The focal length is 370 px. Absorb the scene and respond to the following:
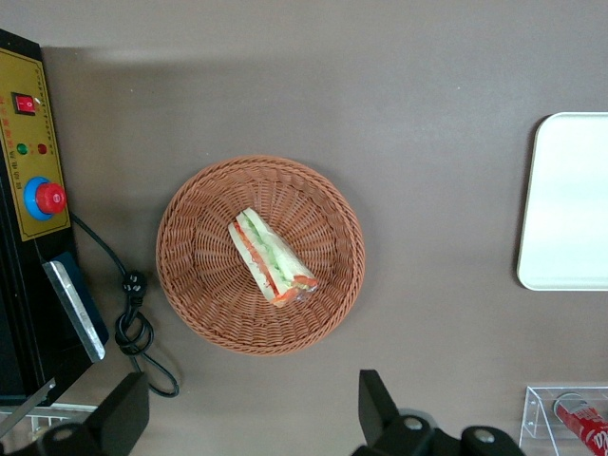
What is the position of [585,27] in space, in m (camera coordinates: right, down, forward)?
(0.378, -0.279, 0.499)

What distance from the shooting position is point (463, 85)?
51.7 centimetres

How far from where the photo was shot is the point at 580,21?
49.8 cm

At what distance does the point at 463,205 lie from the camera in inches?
21.75

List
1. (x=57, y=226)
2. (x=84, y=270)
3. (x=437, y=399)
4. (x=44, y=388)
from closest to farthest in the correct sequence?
(x=44, y=388)
(x=57, y=226)
(x=84, y=270)
(x=437, y=399)

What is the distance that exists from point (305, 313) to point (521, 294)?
1.125 feet

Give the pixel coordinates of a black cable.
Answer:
[133,322]

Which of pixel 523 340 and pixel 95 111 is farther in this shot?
pixel 523 340

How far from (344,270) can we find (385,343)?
0.520 ft

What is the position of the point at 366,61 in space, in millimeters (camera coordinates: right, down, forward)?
(83, -239, 512)

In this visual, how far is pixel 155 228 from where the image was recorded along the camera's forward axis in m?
0.565

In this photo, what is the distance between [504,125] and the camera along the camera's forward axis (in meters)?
0.528

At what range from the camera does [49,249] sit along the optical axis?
50.4cm

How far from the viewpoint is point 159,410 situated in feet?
2.073

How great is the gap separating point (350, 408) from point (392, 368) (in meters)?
0.103

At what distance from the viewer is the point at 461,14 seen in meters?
0.498

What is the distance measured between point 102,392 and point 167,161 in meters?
0.414

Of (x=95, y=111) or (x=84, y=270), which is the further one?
(x=84, y=270)
